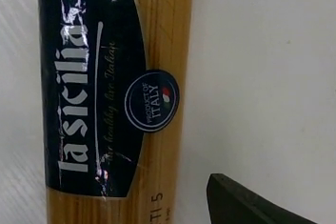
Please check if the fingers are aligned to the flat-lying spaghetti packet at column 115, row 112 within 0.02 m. yes
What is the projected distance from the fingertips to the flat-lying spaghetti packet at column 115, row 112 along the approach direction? 0.043 m
